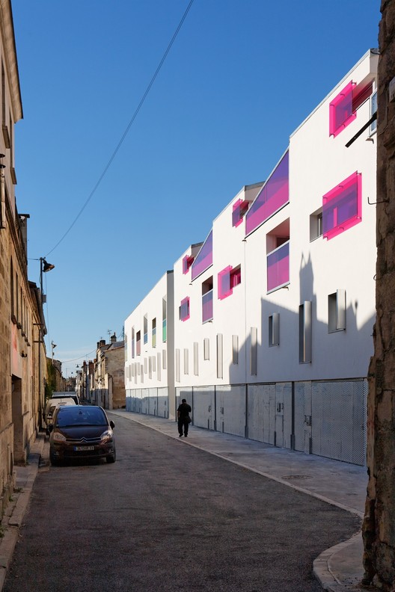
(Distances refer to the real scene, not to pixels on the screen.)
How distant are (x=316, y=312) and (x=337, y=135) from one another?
497 cm

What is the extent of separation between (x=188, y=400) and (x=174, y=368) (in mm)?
7480

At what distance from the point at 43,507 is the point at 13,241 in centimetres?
626

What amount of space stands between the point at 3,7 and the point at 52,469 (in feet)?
36.7

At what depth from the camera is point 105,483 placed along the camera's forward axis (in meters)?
14.9

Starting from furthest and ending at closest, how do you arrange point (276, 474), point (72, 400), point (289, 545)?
point (72, 400) → point (276, 474) → point (289, 545)

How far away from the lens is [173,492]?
44.0 feet

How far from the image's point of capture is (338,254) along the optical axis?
1880cm

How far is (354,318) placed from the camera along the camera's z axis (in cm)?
1772

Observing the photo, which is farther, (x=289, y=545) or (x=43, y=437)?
(x=43, y=437)

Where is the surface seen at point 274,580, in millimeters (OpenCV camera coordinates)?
(775, 2878, 7125)

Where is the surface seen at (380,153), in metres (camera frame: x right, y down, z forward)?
(1.77, -1.38, 6.84)

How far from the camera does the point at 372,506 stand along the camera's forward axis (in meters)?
6.54

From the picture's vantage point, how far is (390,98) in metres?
6.63

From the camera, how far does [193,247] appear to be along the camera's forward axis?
40781 millimetres

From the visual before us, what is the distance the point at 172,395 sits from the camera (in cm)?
4769

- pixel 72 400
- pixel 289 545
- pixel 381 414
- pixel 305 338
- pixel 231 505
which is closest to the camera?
pixel 381 414

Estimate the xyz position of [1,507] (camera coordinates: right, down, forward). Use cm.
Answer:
(-278, 302, 1003)

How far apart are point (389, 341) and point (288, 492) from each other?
7.79m

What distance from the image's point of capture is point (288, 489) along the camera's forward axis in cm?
1365

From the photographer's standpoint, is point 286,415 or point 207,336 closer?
point 286,415

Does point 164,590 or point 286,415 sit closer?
point 164,590

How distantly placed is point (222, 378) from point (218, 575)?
24.3 metres
